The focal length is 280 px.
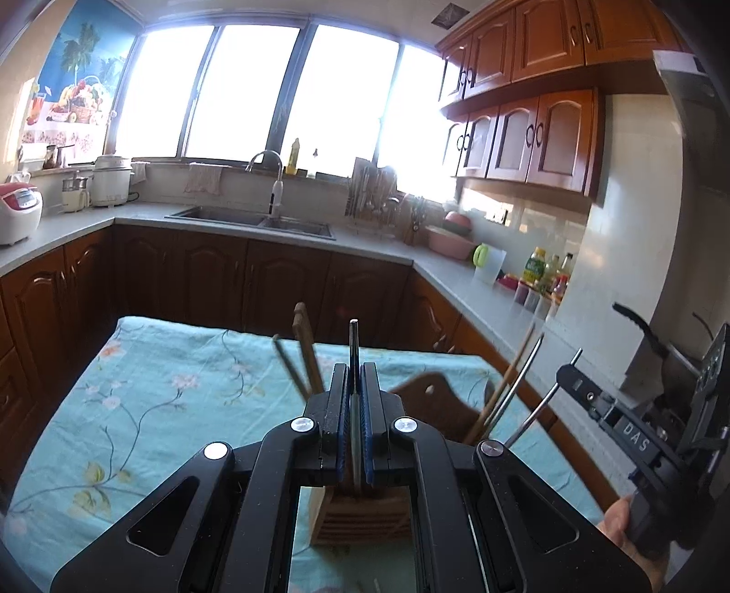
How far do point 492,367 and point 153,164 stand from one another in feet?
6.511

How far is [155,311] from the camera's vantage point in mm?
1118

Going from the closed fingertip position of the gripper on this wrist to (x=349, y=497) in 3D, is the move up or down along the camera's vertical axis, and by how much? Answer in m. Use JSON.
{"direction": "down", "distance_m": 0.096}

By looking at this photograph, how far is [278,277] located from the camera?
3.798ft

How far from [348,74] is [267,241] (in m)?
1.340

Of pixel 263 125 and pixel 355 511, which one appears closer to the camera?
pixel 355 511

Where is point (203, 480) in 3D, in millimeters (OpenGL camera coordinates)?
(-36, -44, -51)

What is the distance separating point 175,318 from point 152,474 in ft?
3.745

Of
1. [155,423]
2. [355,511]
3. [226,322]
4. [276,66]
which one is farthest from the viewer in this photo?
[276,66]

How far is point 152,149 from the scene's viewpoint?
1.376 m

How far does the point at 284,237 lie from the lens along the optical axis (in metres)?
1.096

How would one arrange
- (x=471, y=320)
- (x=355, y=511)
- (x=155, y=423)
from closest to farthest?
(x=355, y=511), (x=155, y=423), (x=471, y=320)

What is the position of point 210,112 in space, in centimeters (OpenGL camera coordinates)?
(-93.2, 123.4, -138.9)

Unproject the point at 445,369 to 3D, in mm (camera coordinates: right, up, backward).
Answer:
(186, -139, -527)

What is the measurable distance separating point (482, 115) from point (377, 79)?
2.636 ft

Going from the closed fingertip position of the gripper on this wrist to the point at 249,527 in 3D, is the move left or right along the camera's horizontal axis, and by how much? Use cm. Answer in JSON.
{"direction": "left", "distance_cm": 2.1}

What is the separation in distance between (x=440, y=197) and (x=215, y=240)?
1477mm

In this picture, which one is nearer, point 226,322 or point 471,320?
point 471,320

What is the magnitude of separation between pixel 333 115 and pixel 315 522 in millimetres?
1928

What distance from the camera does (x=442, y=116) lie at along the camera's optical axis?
1.470 meters

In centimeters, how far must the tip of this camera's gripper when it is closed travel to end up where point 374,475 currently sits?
6.6

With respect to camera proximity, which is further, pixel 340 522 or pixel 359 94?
pixel 359 94

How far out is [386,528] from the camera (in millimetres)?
177

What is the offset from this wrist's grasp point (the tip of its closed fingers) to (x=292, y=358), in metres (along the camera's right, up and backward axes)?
(-0.099, -0.066, -0.333)

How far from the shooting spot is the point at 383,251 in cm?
121.9

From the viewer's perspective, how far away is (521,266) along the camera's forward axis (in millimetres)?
1195

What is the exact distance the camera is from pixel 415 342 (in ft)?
3.538
